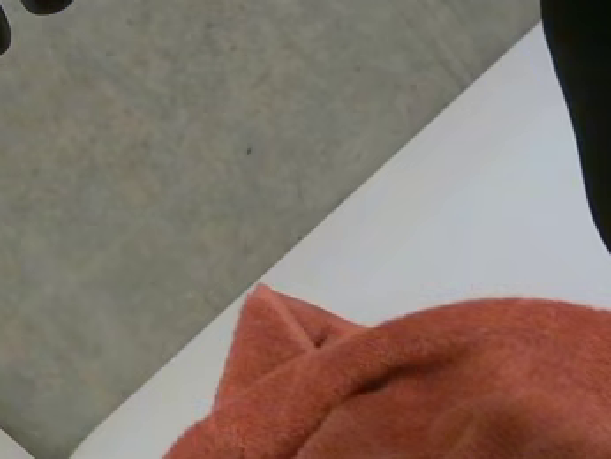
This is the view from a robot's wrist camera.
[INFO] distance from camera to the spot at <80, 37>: 24 inches
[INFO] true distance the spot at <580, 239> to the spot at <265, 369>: 7 inches
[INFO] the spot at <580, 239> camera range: 15 inches
